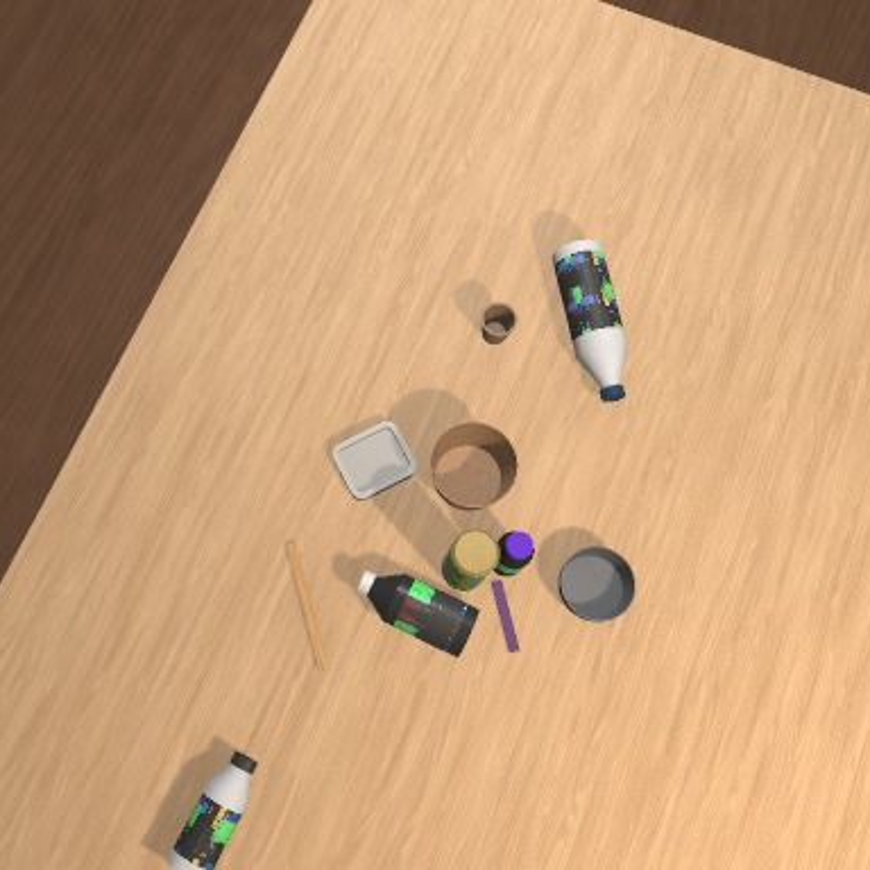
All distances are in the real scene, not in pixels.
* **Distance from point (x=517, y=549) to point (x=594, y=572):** 0.15 m
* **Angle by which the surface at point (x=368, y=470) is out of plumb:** 89°
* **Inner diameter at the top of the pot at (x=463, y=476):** 0.10 m
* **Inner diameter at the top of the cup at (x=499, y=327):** 0.04 m
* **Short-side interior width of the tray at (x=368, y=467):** 0.06 m
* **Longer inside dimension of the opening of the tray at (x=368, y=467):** 0.08 m
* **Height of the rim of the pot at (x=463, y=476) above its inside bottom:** 0.07 m
